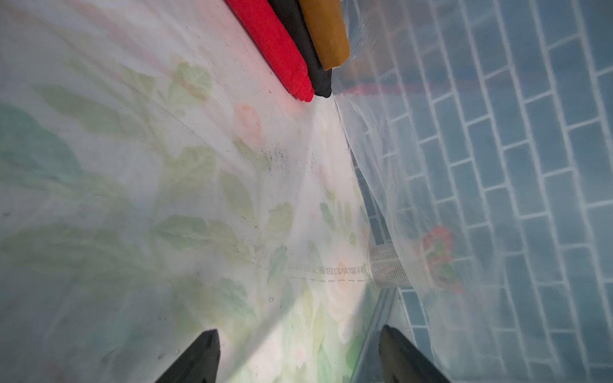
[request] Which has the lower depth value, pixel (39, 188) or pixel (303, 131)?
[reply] pixel (39, 188)
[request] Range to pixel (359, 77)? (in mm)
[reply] about 554 mm
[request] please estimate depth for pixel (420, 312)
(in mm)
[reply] about 571 mm
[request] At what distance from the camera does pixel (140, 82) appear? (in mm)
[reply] about 148 mm
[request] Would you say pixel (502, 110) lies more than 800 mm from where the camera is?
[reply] no
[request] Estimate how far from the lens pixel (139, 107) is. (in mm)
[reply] about 143 mm
